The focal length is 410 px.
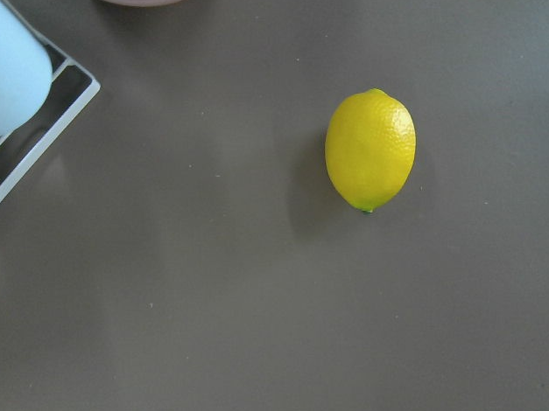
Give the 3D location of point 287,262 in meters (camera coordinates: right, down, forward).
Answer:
(0.010, 0.046, 0.323)

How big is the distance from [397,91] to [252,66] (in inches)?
4.90

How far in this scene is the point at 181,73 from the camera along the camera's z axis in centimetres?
32.8

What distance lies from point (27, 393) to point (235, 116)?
10.19 inches

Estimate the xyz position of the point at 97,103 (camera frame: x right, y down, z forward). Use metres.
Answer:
(-0.138, -0.080, 0.318)

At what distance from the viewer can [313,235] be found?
1.075 ft

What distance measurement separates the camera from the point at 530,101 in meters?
0.359

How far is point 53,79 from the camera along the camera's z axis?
0.991ft

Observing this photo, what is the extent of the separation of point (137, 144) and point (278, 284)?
0.510 feet

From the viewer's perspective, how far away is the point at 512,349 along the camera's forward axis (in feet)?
1.107

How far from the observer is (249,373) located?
1.026 feet

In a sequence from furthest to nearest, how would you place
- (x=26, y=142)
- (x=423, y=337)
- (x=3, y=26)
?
(x=423, y=337)
(x=26, y=142)
(x=3, y=26)

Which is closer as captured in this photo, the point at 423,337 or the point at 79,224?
the point at 79,224

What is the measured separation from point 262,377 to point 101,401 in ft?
0.394

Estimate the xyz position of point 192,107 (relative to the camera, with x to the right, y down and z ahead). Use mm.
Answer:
(-66, -78, 326)

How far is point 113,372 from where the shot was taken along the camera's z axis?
30.2cm

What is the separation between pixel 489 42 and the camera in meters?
0.359

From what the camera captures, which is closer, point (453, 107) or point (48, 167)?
point (48, 167)

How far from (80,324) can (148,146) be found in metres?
0.144

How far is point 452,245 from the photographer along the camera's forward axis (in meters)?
0.340

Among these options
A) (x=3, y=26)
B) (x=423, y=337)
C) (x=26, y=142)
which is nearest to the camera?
(x=3, y=26)

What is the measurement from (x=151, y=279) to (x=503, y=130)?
320 mm
